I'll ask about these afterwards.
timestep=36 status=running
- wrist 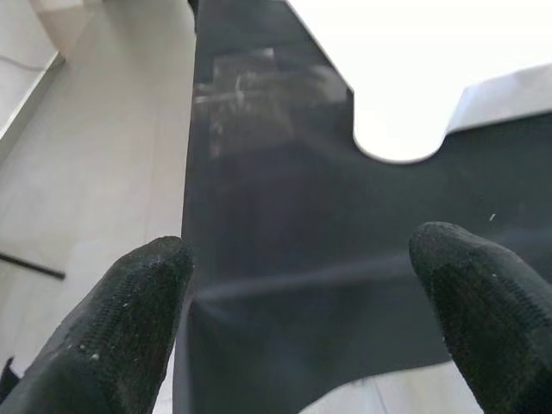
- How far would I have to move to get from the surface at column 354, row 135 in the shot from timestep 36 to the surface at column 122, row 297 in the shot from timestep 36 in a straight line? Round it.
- 10 inches
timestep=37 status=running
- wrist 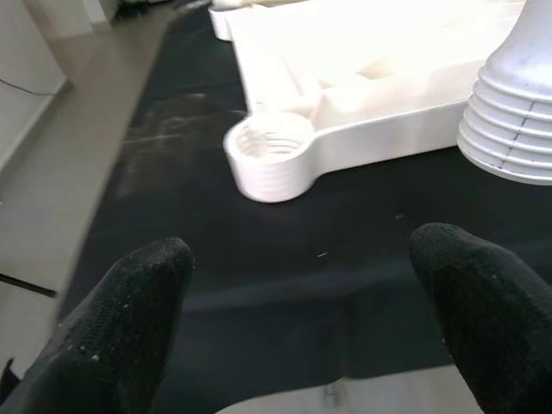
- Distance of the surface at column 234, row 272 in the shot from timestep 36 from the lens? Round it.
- 9 inches
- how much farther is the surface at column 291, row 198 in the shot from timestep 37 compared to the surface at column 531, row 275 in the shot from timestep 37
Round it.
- 7 inches
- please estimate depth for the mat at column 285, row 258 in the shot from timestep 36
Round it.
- 9 inches
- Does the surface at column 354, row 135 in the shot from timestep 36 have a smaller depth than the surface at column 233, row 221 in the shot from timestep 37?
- no
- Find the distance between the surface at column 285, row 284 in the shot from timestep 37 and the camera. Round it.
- 8 inches
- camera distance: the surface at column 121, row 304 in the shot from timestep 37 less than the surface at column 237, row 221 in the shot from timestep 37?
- yes
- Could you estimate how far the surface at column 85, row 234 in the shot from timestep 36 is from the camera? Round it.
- 40 inches
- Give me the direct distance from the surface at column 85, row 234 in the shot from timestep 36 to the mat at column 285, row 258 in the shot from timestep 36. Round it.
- 38 inches
